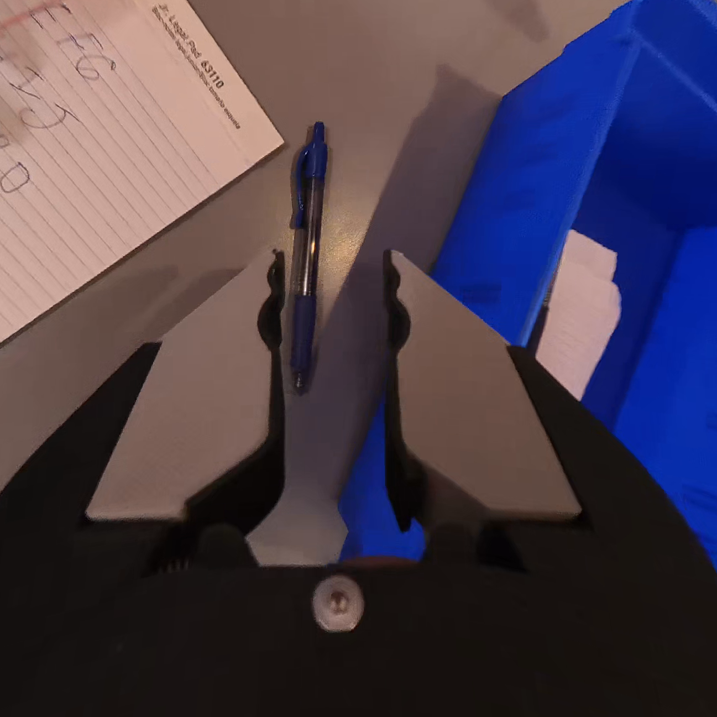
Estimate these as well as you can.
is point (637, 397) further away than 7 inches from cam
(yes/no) Yes
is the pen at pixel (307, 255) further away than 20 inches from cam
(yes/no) No
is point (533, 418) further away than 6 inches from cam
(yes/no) No
